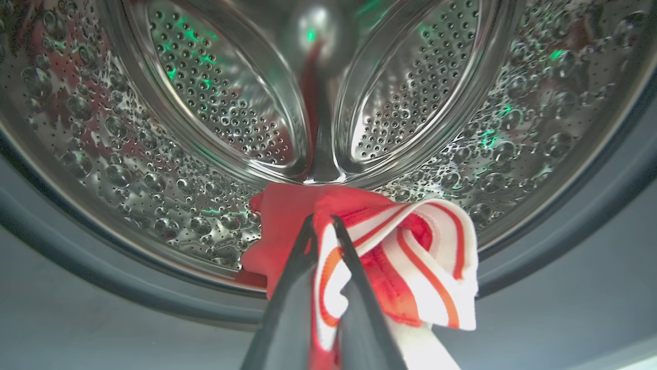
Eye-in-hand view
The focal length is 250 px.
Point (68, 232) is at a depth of 0.129m.
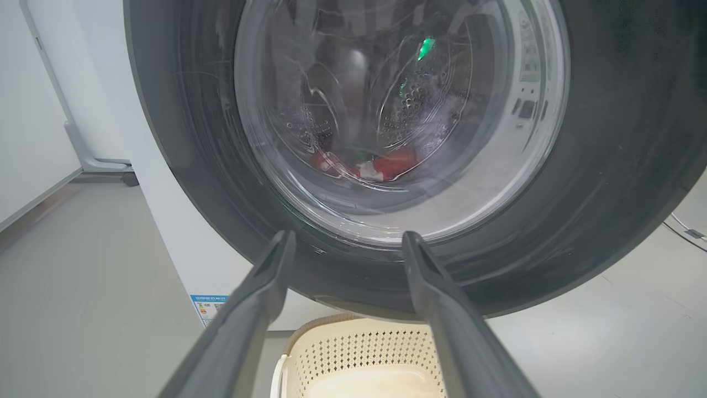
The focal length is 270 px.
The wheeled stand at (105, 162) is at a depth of 0.871m.
